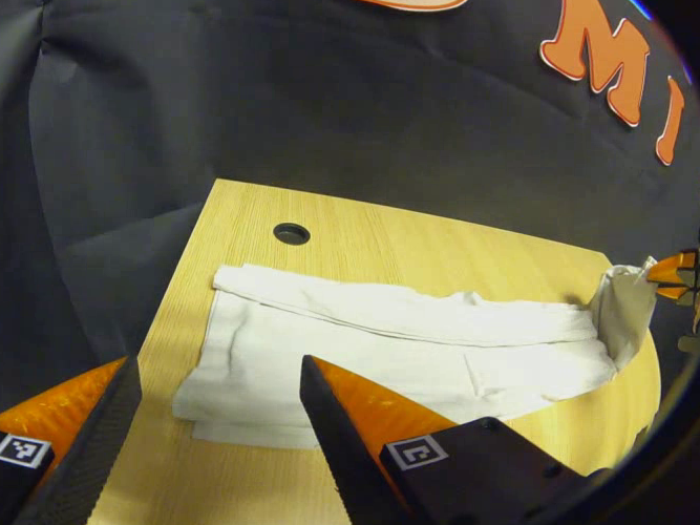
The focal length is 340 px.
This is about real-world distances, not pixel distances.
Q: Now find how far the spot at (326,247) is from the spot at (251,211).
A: Approx. 5.8 cm
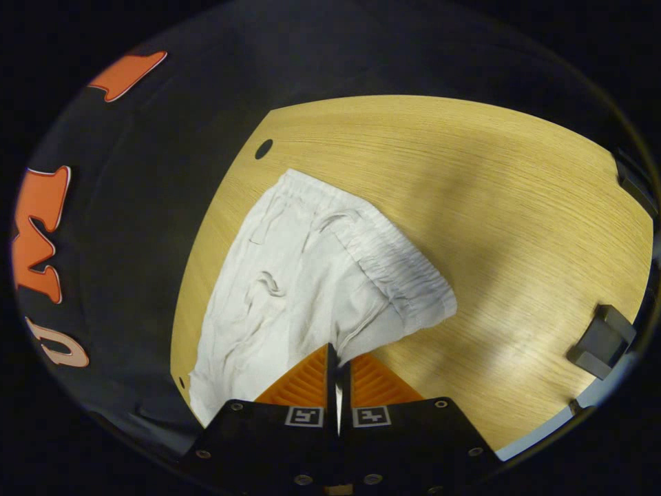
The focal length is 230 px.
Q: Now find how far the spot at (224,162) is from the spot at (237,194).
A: Approx. 14.7 cm
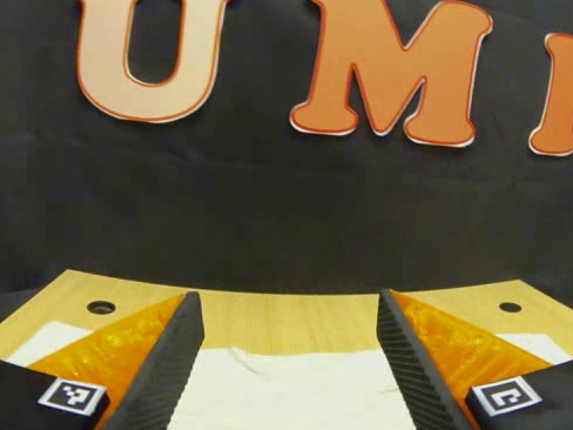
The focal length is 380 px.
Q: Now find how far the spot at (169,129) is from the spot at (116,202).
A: Approx. 20.3 cm
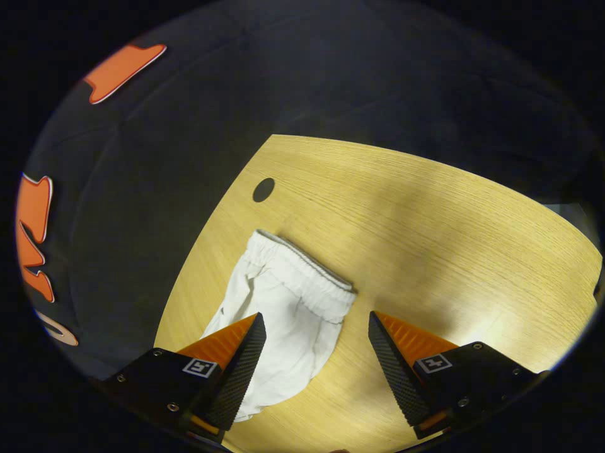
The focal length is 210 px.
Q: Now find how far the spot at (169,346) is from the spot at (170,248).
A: Approx. 32.8 cm
